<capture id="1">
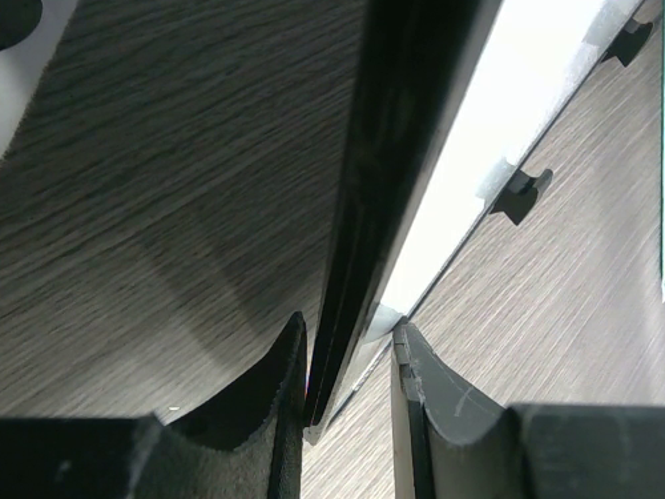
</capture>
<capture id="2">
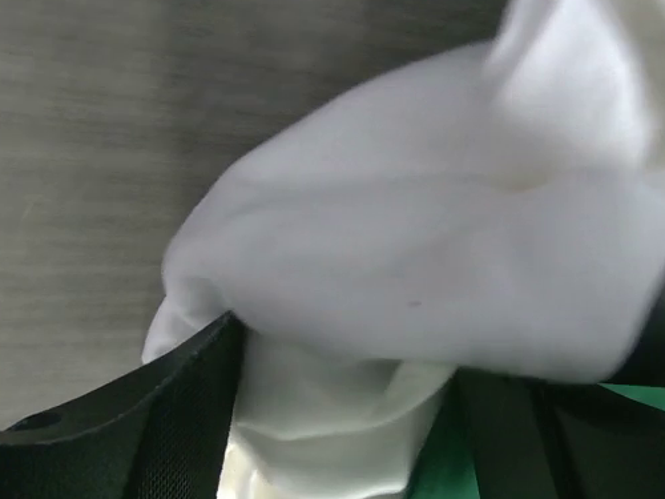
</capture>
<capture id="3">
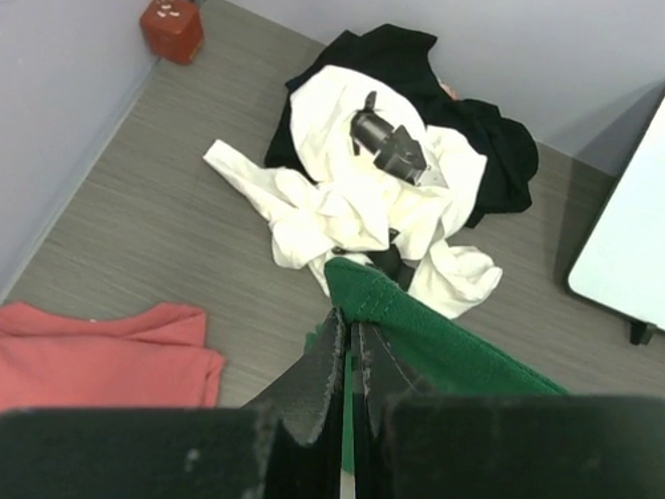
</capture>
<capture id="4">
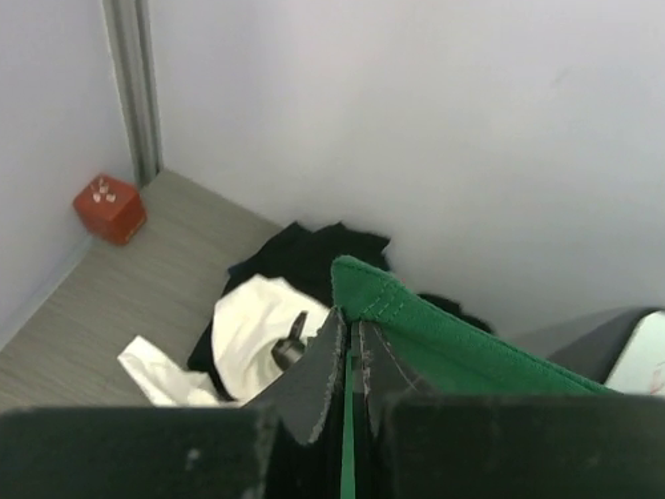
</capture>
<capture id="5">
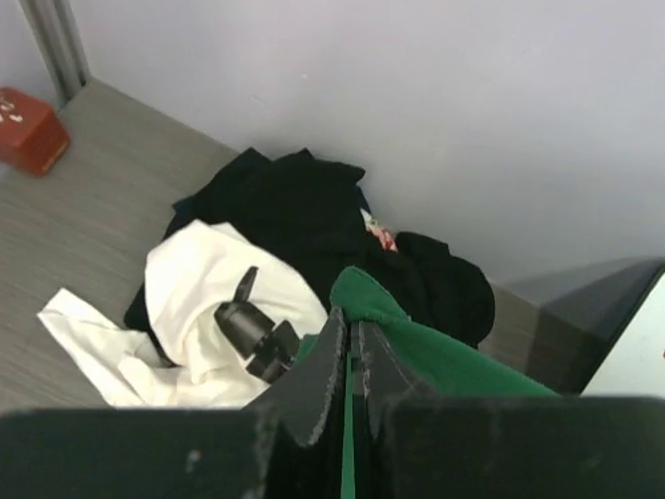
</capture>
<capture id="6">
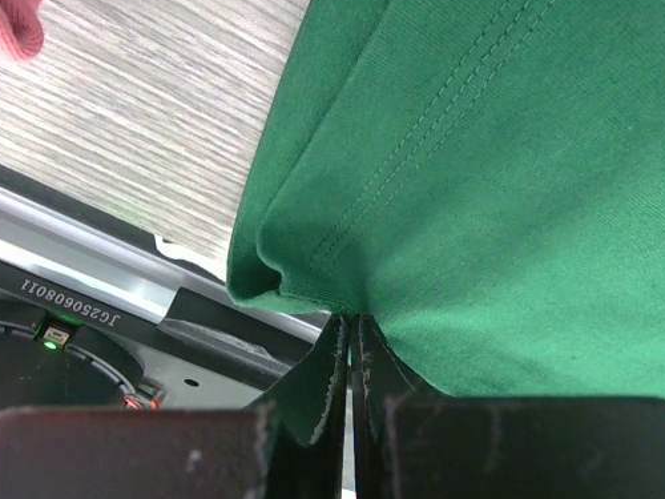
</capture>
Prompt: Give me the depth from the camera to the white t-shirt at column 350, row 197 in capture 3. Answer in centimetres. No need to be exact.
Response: 57

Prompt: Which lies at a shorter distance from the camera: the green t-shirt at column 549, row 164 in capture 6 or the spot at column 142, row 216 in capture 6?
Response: green t-shirt at column 549, row 164 in capture 6

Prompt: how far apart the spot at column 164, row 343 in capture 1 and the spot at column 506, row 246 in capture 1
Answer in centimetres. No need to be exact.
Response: 18

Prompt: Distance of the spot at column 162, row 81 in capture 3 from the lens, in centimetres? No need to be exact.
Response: 70

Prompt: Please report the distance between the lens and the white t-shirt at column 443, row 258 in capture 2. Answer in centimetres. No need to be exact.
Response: 12

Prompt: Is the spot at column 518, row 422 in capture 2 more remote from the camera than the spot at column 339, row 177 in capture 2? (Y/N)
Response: N

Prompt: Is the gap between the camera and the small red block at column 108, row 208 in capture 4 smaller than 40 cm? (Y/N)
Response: N

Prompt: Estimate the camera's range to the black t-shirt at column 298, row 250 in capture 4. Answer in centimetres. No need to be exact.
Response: 60

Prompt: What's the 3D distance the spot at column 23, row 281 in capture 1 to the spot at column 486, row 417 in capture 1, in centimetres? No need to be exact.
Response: 11

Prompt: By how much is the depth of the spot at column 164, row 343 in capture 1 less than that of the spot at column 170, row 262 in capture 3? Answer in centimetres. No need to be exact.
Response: 46

